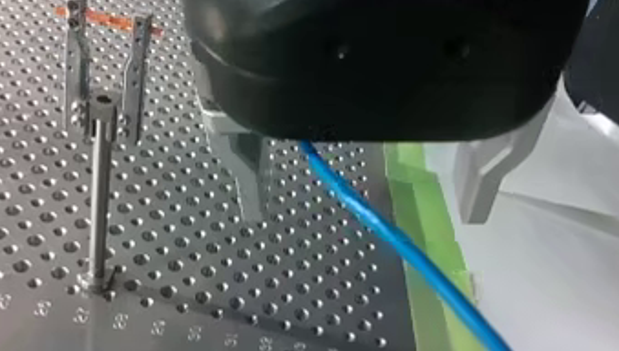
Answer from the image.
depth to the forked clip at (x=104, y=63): 19 in
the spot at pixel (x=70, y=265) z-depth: 13 in
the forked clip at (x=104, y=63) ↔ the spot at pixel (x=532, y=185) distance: 16 in
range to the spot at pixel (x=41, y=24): 20 in
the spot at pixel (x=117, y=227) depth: 14 in
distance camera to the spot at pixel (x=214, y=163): 17 in
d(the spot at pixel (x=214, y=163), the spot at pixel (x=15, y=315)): 7 in
